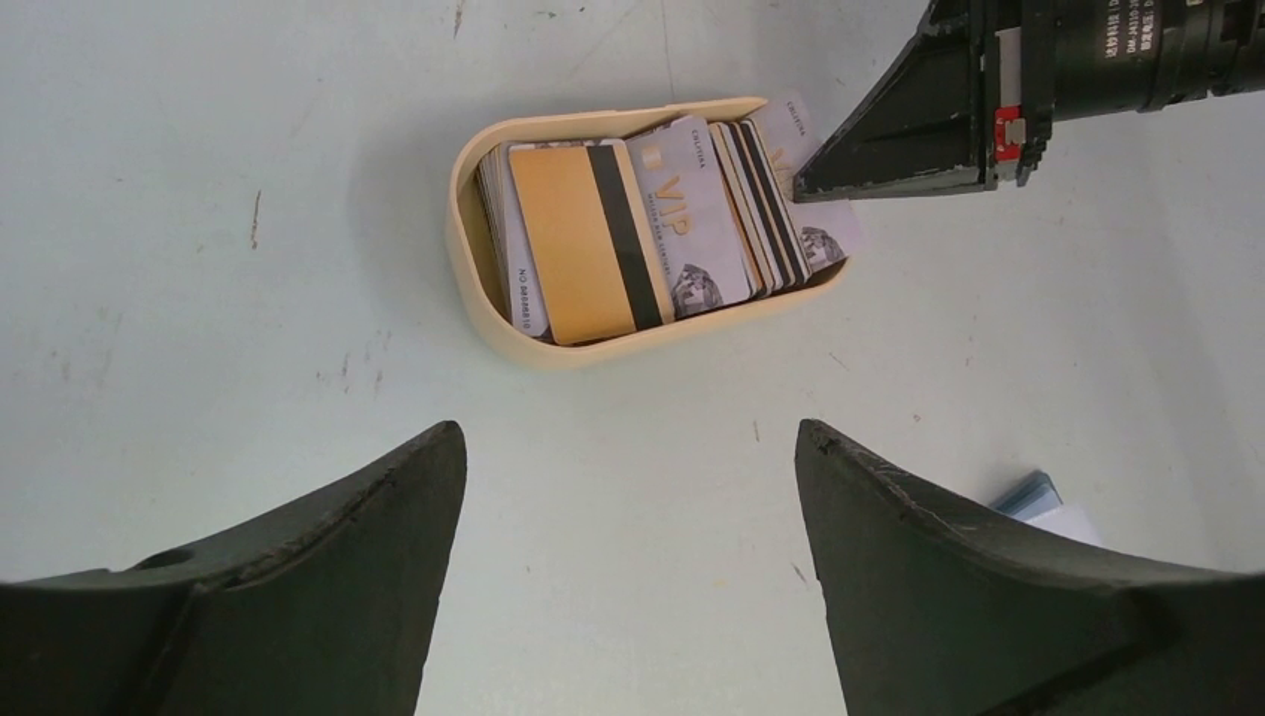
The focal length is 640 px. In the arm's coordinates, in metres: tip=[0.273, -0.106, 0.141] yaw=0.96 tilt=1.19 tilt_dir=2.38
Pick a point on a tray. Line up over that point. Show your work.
Tray: pixel (470, 269)
Where the gripper would land: (517, 486)
Error right in the picture ≈ -0.030 m
Error up in the picture ≈ 0.076 m
Picture right, in the arm's axes = (cos(yaw), sin(yaw)) = (cos(0.96), sin(0.96)) = (0.574, 0.819)
Picture up, in the arm's axes = (-sin(yaw), cos(yaw)) = (-0.819, 0.574)
Move = error right × picture right + error up × picture up = -0.030 × (0.574, 0.819) + 0.076 × (-0.819, 0.574) = (-0.079, 0.019) m
Goal = tip + move = (0.273, -0.106) + (-0.079, 0.019) = (0.194, -0.087) m
Length of the move = √((-0.079)² + 0.019²) = 0.081 m
Lined up before moving (within 0.02 m)? 0.081 ≥ 0.02, so no
